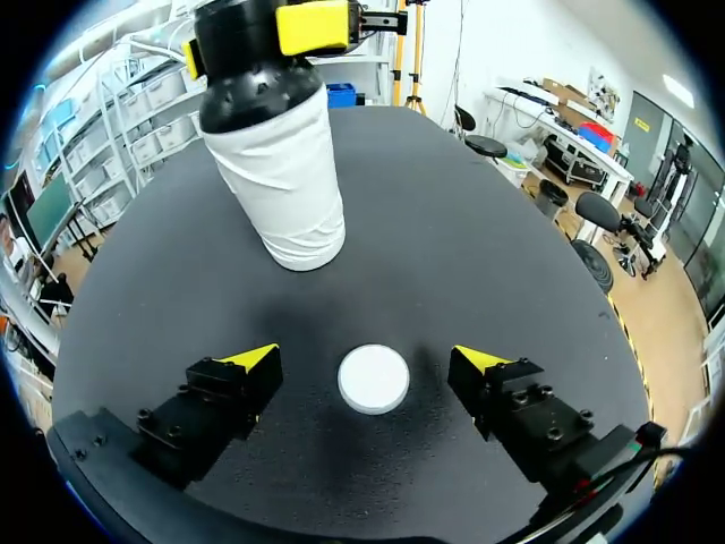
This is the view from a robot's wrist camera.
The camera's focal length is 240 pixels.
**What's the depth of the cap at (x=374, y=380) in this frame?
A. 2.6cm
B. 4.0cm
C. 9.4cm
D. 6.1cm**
C

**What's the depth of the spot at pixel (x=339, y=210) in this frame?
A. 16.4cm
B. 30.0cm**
A

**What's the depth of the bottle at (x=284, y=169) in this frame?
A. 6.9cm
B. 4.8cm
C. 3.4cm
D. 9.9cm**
D

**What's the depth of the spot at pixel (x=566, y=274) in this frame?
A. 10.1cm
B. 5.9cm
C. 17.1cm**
C

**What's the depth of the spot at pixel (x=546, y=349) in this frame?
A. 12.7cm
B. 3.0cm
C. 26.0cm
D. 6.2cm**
A

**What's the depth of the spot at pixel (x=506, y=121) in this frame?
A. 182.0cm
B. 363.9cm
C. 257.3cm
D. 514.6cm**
A

